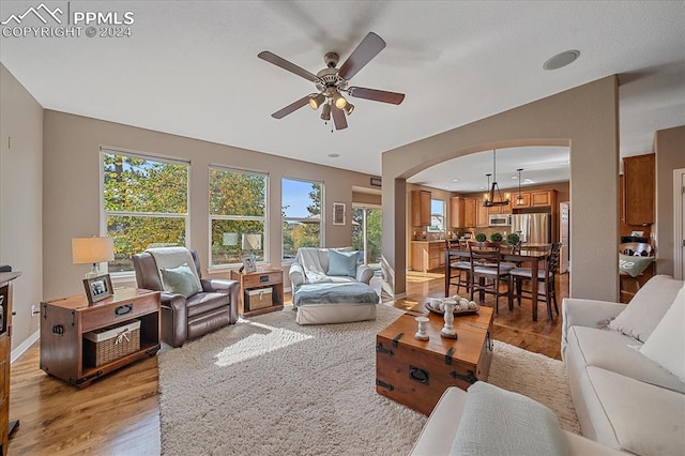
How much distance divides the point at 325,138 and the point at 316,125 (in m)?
0.52

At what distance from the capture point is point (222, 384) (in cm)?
208

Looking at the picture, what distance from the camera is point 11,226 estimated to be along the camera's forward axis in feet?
7.96

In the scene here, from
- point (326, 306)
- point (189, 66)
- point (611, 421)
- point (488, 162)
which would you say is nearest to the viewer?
point (611, 421)

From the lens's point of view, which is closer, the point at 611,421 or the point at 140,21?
the point at 611,421

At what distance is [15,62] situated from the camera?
7.38 feet

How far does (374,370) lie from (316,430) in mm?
784

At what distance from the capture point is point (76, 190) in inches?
129

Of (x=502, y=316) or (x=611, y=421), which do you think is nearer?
(x=611, y=421)

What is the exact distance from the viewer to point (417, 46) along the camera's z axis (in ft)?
6.82

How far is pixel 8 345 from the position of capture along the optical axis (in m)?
1.47

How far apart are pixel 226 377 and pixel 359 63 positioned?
8.25 feet

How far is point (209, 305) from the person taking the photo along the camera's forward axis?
9.96 feet

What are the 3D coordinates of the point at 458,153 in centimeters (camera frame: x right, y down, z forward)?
(160, -102, 383)

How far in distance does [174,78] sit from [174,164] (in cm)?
185

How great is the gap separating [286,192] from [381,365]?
396cm

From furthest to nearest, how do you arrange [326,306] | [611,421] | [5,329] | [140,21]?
[326,306], [140,21], [5,329], [611,421]

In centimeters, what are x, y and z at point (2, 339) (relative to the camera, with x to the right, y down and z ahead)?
(-172, 57, 141)

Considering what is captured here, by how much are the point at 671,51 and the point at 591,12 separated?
106 centimetres

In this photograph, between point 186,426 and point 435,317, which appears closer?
point 186,426

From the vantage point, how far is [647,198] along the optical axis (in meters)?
4.04

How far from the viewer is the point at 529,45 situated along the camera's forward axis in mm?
2053

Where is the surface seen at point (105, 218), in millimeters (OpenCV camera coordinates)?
(-2995, -115, 3512)
